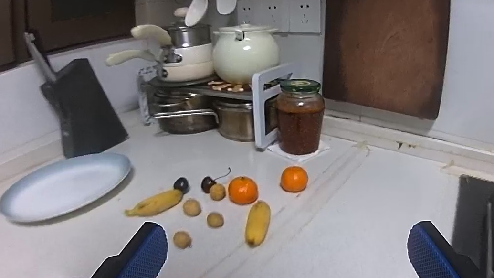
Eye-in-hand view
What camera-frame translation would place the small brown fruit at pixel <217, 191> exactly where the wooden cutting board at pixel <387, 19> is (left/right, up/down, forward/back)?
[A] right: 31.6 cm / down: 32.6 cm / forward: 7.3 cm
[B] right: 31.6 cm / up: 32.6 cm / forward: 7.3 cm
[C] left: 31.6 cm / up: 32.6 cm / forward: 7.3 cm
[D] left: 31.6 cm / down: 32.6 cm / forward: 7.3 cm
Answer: [B]
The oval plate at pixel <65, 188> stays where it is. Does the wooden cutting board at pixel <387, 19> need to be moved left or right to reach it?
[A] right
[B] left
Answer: [B]
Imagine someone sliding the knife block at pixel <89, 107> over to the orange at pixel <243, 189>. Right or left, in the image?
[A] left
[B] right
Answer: [B]
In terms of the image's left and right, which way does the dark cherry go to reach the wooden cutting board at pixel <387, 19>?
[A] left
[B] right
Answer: [B]
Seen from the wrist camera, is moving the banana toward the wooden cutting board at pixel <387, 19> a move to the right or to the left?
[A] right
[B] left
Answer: [A]
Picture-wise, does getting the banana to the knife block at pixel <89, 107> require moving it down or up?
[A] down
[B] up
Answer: [B]
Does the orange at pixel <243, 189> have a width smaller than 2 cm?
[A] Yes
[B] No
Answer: [B]
